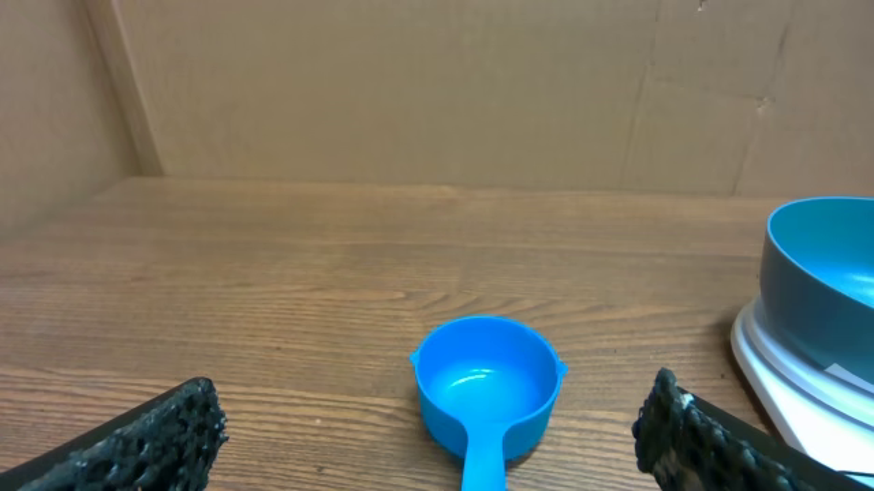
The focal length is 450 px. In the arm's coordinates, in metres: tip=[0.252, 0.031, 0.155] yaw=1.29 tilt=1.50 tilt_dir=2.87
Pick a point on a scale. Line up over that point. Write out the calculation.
Scale: pixel (817, 401)
Spot straight below the gripper: below the picture
Offset right in the picture ≈ 0.230 m
Offset up in the picture ≈ 0.120 m
Picture right, in the arm's axes = (cos(yaw), sin(yaw)) = (cos(1.29), sin(1.29)) = (0.277, 0.961)
Picture up, in the arm's axes = (-sin(yaw), cos(yaw)) = (-0.961, 0.277)
Move = offset right × picture right + offset up × picture up = 0.230 × (0.277, 0.961) + 0.120 × (-0.961, 0.277) = (-0.052, 0.254) m
Goal = tip + move = (0.252, 0.031) + (-0.052, 0.254) = (0.200, 0.285) m
Distance to move = √((-0.052)² + 0.254²) = 0.259 m
Lined up already (within 0.02 m)? 0.259 ≥ 0.02, so no
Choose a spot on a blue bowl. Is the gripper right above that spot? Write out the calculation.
Blue bowl: pixel (489, 368)
Spot straight below the gripper: below the picture
Offset right in the picture ≈ 0.035 m
Offset up in the picture ≈ 0.159 m
Picture right, in the arm's axes = (cos(yaw), sin(yaw)) = (cos(1.29), sin(1.29)) = (0.277, 0.961)
Picture up, in the arm's axes = (-sin(yaw), cos(yaw)) = (-0.961, 0.277)
Move = offset right × picture right + offset up × picture up = 0.035 × (0.277, 0.961) + 0.159 × (-0.961, 0.277) = (-0.143, 0.078) m
Goal = tip + move = (0.252, 0.031) + (-0.143, 0.078) = (0.109, 0.109) m
Distance to move = √((-0.143)² + 0.078²) = 0.163 m
Lined up (within 0.02 m)? 0.163 ≥ 0.02, so no
